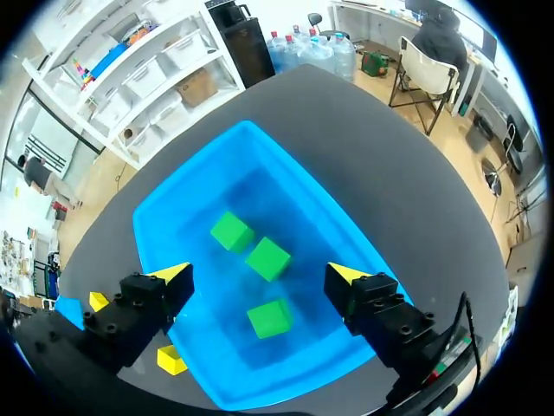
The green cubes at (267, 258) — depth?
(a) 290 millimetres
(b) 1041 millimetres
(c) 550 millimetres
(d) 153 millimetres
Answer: (d)
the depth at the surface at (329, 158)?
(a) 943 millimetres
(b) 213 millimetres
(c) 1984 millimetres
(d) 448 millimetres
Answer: (b)
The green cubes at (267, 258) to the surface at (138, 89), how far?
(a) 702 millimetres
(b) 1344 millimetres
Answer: (b)
